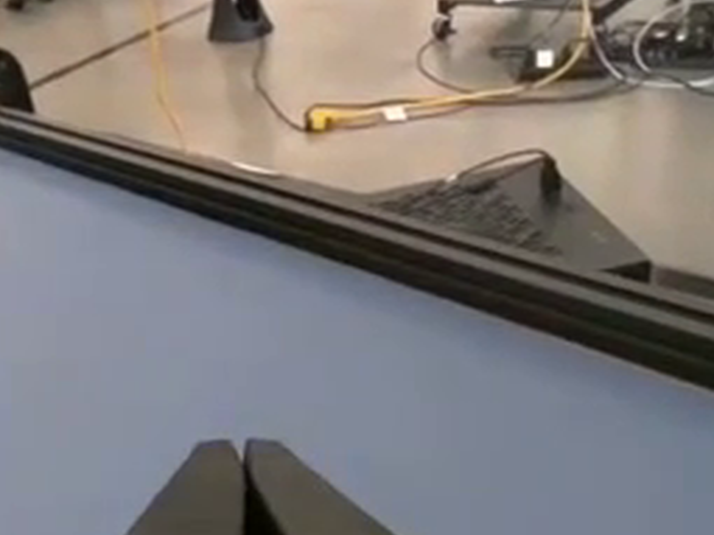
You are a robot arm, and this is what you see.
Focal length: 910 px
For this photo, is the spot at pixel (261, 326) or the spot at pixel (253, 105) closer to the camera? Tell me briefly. Should be the spot at pixel (261, 326).
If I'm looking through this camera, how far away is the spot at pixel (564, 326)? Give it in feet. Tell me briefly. Close to 1.2 ft.
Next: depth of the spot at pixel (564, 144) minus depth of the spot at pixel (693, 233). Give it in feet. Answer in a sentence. The spot at pixel (564, 144) sits 1.6 ft further back.
